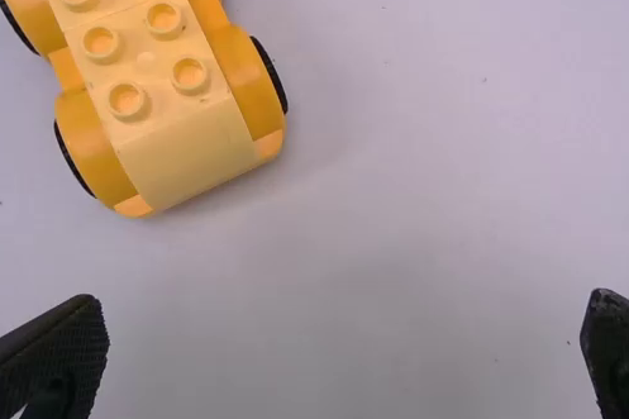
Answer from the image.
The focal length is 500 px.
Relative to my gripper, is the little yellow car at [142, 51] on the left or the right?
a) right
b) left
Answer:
b
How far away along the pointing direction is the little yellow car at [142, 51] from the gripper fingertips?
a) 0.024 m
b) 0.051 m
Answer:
b
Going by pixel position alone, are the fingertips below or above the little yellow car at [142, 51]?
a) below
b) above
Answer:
a
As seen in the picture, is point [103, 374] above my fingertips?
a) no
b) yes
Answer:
a
